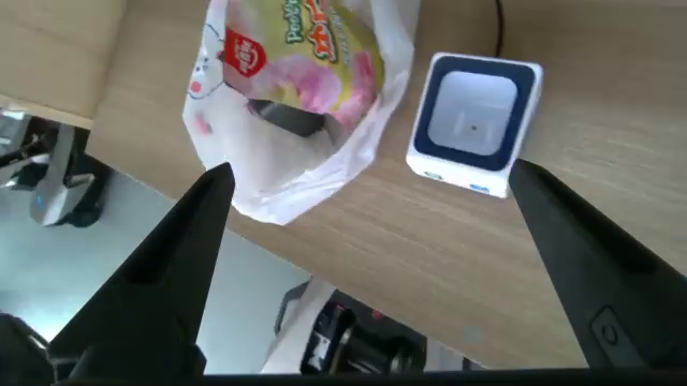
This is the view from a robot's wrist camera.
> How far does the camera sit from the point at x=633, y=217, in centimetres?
29.0 cm
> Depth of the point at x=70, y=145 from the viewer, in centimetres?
156.0 cm
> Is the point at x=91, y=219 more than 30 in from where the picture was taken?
yes
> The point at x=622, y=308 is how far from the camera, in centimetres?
7.6 cm
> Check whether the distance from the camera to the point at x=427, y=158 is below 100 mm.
no
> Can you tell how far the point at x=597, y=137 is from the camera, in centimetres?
30.7 cm
